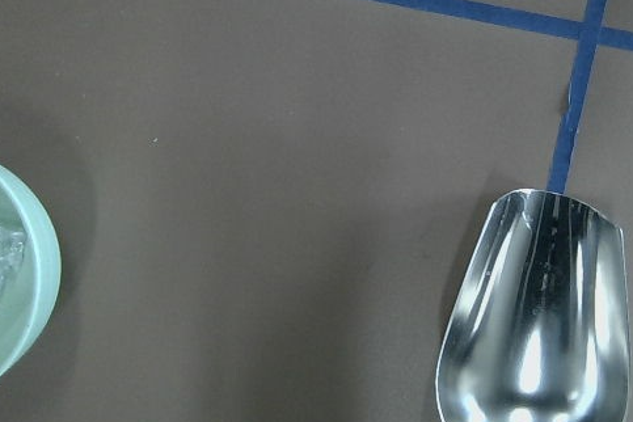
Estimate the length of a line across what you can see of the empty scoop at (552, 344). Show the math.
Physical size ≈ 9.6 cm
Edge pixels: (450, 316), (629, 366)
Size in pixels = √((629 - 450)² + (366 - 316)²) = 186 px
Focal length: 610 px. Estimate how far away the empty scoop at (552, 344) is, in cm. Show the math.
Distance = focal length × physical size / size in pixels = 610 × 9.6 / 186 = 31.5 cm
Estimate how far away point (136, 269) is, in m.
0.345
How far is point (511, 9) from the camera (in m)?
0.331
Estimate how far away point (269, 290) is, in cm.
34.3
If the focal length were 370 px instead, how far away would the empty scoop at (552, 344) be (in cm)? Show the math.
Distance = focal length × physical size / size in pixels = 370 × 9.6 / 186 = 19.1 cm
